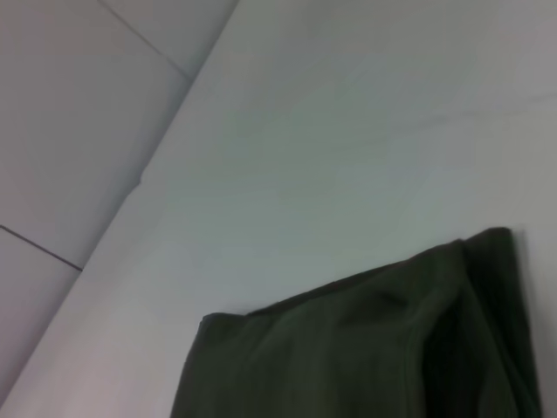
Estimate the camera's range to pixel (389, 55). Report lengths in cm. 53.5 cm
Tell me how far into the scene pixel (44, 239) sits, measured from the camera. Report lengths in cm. 81.9 cm
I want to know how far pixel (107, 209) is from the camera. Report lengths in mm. 880 mm
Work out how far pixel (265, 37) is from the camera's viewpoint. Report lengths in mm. 828 mm
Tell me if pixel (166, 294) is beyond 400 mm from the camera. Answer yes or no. Yes
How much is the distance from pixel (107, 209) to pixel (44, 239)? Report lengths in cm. 10.7 cm
